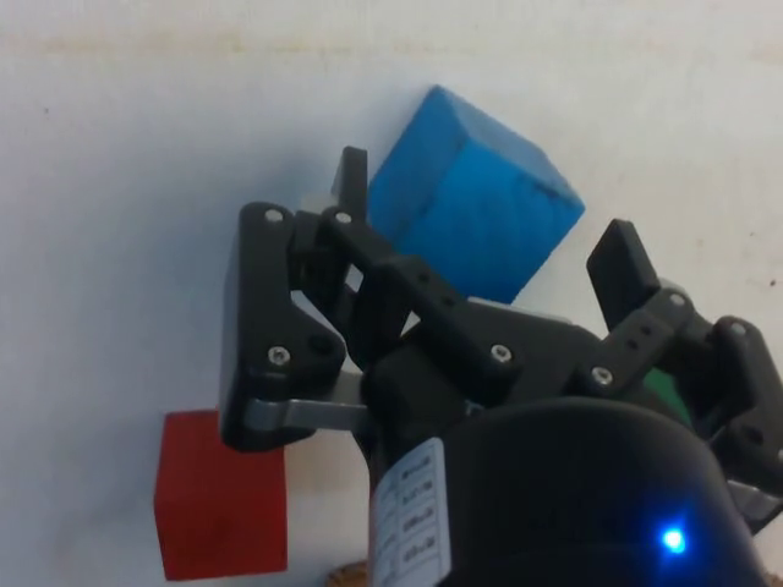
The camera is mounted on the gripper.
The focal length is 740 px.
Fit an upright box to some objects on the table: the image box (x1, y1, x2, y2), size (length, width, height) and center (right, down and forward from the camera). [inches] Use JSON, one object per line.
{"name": "blue cube", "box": [368, 87, 584, 303], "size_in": [1.9, 1.8, 2.3], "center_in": [1.0, -1.4, 9.9]}

